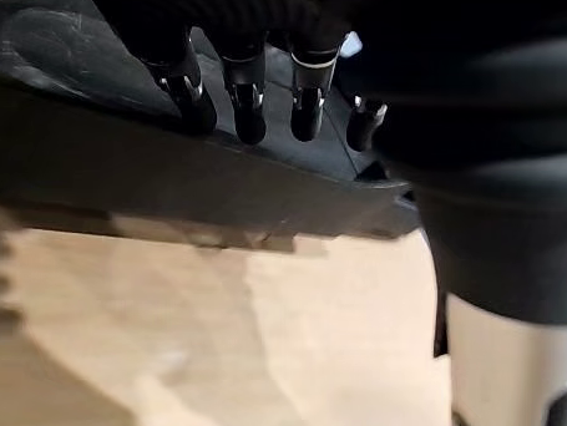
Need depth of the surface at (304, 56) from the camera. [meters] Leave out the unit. 0.121
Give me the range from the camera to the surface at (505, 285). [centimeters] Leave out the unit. 6.1
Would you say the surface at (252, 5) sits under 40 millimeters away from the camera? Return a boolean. false
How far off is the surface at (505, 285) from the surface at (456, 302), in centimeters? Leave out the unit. 1.0
